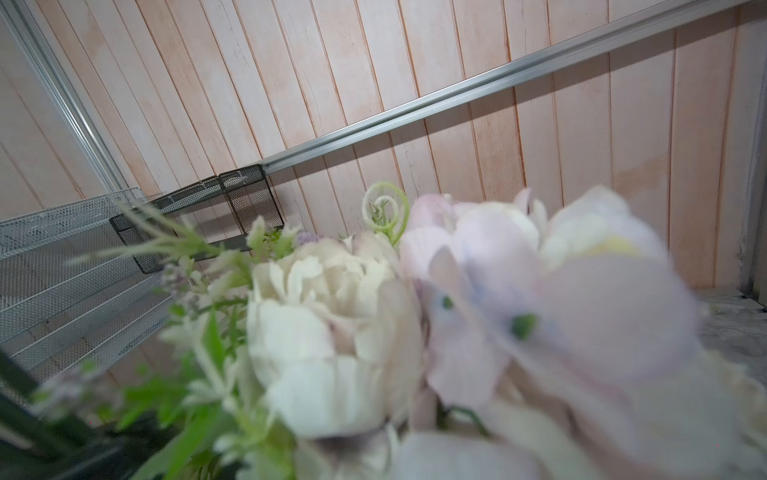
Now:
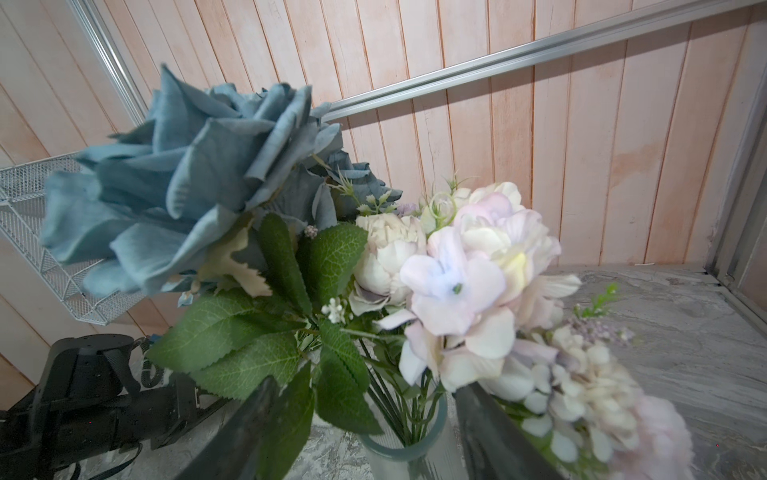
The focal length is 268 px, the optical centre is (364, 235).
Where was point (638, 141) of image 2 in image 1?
[638, 156]
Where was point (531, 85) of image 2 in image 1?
[514, 108]
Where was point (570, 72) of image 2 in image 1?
[553, 91]
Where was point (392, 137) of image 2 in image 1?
[373, 173]
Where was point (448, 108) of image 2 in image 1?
[429, 139]
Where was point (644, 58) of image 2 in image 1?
[629, 70]
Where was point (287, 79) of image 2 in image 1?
[257, 123]
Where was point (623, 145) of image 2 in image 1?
[622, 162]
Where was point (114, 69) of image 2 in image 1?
[81, 128]
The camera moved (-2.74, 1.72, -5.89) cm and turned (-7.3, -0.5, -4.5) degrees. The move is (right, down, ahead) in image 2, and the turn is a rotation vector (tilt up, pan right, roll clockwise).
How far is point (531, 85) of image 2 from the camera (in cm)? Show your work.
Same point in image 1: (514, 108)
Lens distortion: small, but non-square pixels can throw off triangulation
Depth ≈ 45.5 cm
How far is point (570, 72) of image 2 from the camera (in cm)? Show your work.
Same point in image 1: (553, 91)
Lens distortion: small, but non-square pixels can throw off triangulation
Depth ≈ 43.2 cm
